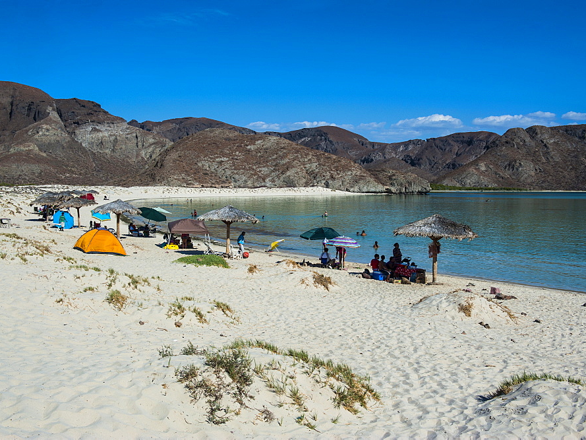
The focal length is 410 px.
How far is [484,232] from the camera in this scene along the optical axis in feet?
108

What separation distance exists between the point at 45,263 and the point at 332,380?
30.4 ft

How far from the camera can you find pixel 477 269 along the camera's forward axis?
19.1m

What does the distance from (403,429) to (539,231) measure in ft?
115

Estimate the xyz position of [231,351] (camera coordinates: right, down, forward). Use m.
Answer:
(-0.88, 1.88, 5.84)

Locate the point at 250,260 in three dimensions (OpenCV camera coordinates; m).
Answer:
(-1.94, 1.88, 18.80)

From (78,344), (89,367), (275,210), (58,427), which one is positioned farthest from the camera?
(275,210)

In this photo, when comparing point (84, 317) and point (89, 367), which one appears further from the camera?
point (84, 317)

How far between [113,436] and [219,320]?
4823 millimetres

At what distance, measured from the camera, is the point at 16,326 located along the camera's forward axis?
21.1 ft

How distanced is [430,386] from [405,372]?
0.63 m

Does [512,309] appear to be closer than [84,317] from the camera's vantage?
No

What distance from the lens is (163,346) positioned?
6285 mm

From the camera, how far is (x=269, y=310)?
10346 millimetres

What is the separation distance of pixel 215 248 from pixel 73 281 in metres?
13.1

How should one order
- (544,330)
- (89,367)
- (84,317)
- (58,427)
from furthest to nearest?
(544,330) → (84,317) → (89,367) → (58,427)

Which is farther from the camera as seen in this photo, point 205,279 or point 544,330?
point 205,279

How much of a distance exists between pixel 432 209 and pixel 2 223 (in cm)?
5356

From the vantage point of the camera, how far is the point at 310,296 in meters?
12.2

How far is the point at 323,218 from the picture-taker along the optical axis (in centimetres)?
4305

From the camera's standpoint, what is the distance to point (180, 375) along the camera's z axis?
15.8 ft

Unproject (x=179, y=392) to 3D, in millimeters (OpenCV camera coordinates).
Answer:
(-1246, 1900, 4497)

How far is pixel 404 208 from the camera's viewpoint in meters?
63.0
